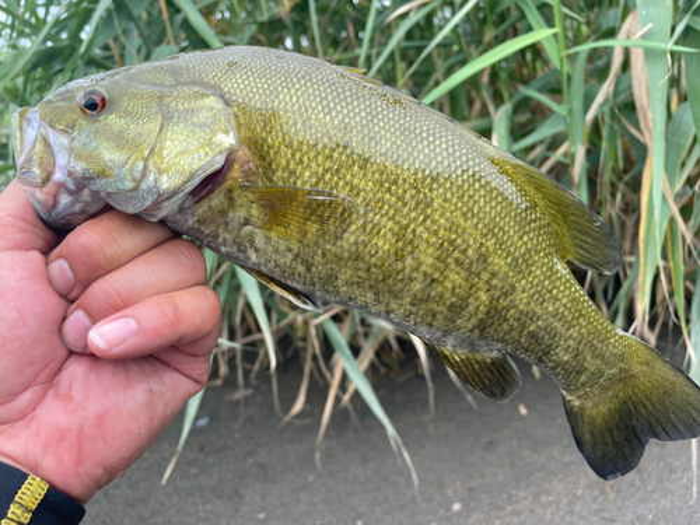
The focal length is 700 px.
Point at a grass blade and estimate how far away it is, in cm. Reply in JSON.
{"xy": [364, 387], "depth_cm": 40.4}
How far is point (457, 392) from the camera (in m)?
0.500
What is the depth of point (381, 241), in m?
0.231
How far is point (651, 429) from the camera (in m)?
0.258
